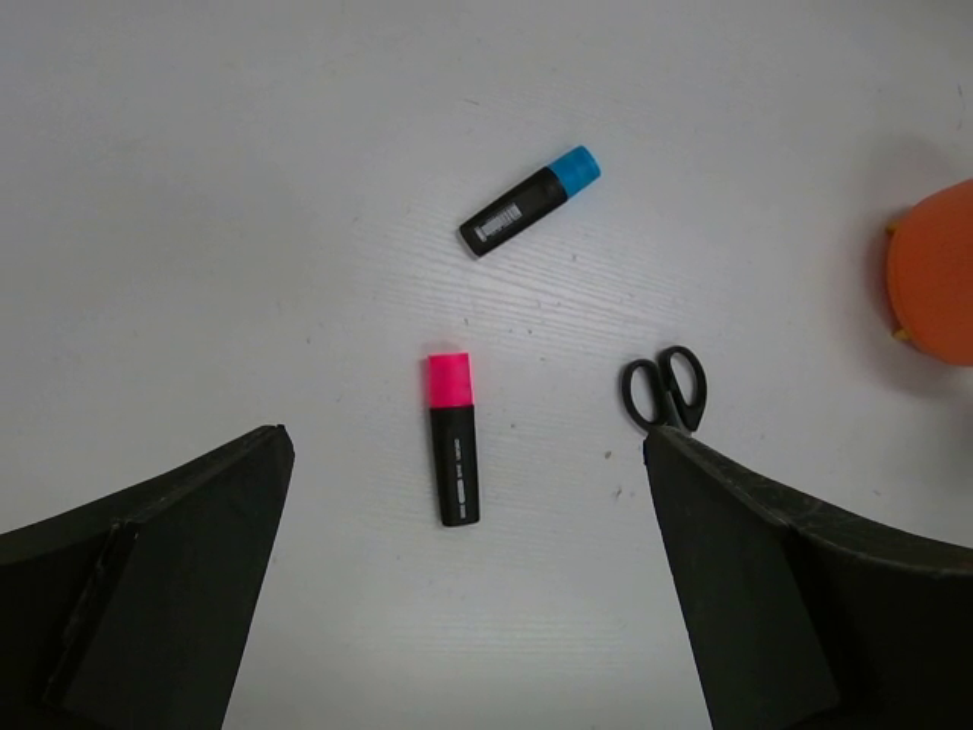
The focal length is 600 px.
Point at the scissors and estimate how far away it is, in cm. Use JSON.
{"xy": [680, 414], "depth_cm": 41.5}
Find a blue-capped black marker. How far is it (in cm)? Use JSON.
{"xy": [552, 186], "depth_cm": 38.6}
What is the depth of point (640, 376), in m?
0.41
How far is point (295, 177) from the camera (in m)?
0.35
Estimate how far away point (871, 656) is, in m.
0.06
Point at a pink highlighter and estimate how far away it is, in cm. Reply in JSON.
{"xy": [450, 380], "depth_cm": 35.8}
